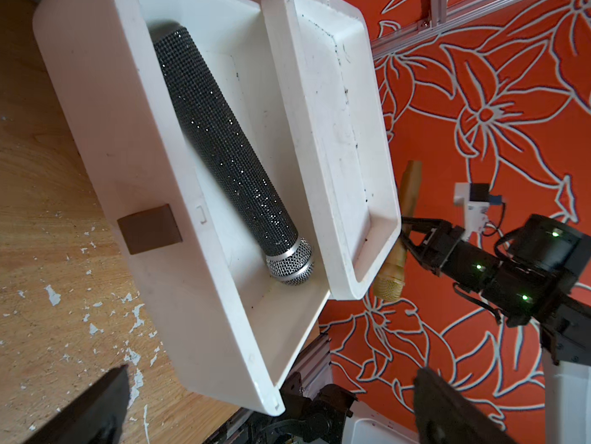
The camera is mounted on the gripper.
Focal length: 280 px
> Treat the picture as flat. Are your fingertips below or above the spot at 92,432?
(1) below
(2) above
2
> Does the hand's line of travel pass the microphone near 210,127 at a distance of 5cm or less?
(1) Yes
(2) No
2
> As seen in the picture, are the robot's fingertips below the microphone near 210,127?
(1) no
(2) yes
2
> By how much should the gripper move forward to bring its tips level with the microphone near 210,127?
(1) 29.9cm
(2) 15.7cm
2
